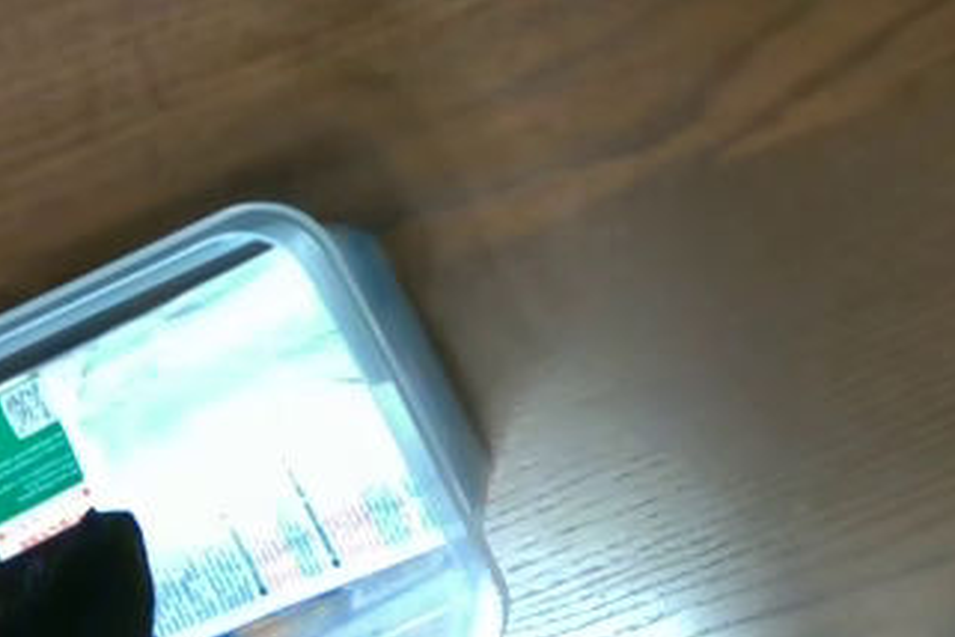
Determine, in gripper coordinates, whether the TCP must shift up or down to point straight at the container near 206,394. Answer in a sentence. In the gripper's own frame, pointing straight at the container near 206,394 requires the gripper to move down.
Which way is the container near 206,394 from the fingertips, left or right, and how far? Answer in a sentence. In the left-right direction, the container near 206,394 is displaced from the claw by 12.0 cm left.
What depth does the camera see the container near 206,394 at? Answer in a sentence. The container near 206,394 appears at a camera distance of 27.3 cm.
